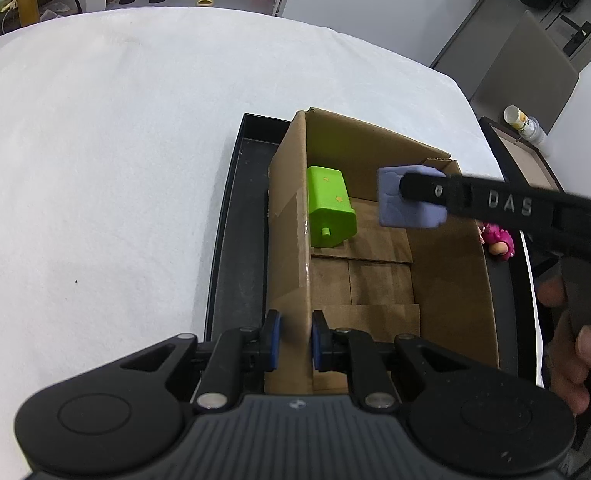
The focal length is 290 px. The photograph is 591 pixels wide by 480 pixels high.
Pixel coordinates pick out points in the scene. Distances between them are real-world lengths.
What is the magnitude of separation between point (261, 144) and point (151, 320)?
20.9 centimetres

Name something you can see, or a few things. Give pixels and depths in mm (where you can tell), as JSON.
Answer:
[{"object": "open cardboard box", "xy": [449, 261], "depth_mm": 223}, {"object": "lavender block", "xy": [408, 205]}, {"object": "cup", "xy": [524, 125], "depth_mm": 607}, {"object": "white cloth", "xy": [107, 146], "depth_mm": 252}, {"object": "black tray", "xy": [238, 230], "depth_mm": 250}, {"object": "green block toy", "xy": [329, 211], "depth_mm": 215}]

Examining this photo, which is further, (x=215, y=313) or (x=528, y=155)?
(x=528, y=155)

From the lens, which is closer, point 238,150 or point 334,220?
point 334,220

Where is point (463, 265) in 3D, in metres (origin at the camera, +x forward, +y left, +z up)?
(0.207, -0.138, -0.020)

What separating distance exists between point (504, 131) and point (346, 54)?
0.508 metres

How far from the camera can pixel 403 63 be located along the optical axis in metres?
0.528

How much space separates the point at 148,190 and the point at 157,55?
263 millimetres

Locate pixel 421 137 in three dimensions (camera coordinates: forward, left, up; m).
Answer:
(0.410, -0.202, 0.166)

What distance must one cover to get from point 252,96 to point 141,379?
1.184 feet

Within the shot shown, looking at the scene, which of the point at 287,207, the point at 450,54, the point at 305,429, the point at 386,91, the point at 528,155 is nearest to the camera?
the point at 305,429

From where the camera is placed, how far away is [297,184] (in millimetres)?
172

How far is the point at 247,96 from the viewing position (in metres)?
0.338

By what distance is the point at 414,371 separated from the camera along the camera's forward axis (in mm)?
69

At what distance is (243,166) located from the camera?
28.1 cm

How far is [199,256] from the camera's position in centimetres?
23.3

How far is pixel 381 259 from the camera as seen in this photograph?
0.263 metres

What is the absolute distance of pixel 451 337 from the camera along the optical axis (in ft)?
0.671
